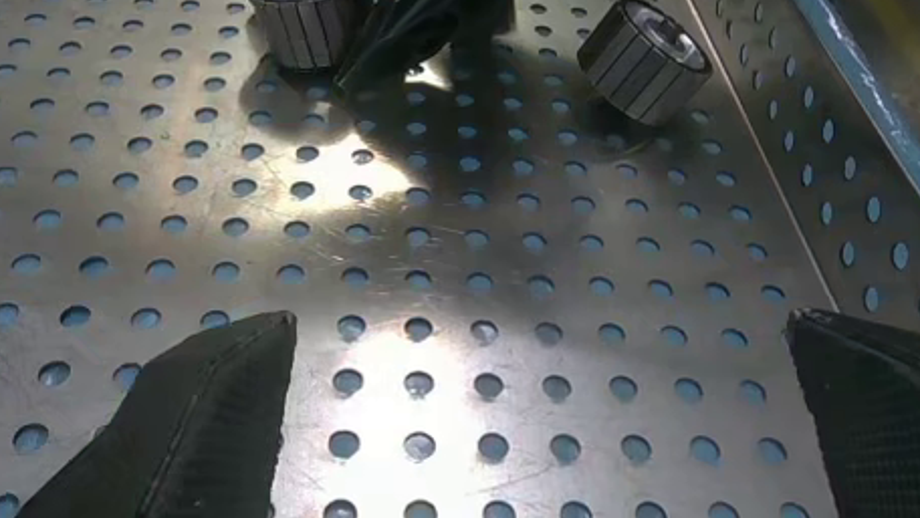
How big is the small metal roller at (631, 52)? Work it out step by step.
Actual size ~ 3.4 cm
Opposite edges: (599, 24), (687, 101)
Size in pixels = sqrt((687 - 599)**2 + (101 - 24)**2) = 117 px
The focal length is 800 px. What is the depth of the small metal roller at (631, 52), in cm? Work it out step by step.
Depth = focal length * actual size / size in pixels = 800 * 3.4 / 117 = 23.2 cm
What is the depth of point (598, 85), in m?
0.232
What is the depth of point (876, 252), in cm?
18.6
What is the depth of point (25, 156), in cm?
20.0
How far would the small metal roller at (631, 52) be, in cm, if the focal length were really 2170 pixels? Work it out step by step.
Depth = focal length * actual size / size in pixels = 2170 * 3.4 / 117 = 63.1 cm
